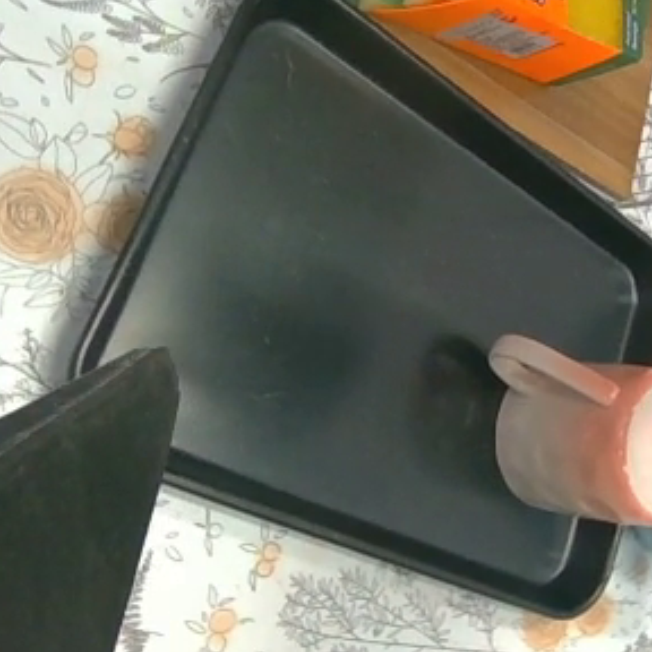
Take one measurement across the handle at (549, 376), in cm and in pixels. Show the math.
Real span: about 6.8 cm
Endpoints: (492, 348), (608, 406)
Span in pixels = sqrt((608 - 492)^2 + (406 - 348)^2) = 130 px
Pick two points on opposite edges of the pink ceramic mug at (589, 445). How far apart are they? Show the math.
Real span: about 8.2 cm
Endpoints: (574, 512), (608, 365)
Span in pixels = sqrt((608 - 574)^2 + (512 - 365)^2) = 151 px
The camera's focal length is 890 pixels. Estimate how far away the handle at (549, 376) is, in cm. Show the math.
Distance = focal length * real span / span in pixels = 890 * 6.8 / 130 = 46.6 cm
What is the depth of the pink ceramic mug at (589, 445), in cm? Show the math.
Distance = focal length * real span / span in pixels = 890 * 8.2 / 151 = 48.3 cm
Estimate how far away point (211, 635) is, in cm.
39.9
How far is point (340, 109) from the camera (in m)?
0.457
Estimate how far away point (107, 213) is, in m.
0.381
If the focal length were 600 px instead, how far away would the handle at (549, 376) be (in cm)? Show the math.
Distance = focal length * real span / span in pixels = 600 * 6.8 / 130 = 31.4 cm
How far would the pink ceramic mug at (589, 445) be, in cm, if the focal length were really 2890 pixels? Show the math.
Distance = focal length * real span / span in pixels = 2890 * 8.2 / 151 = 156.9 cm
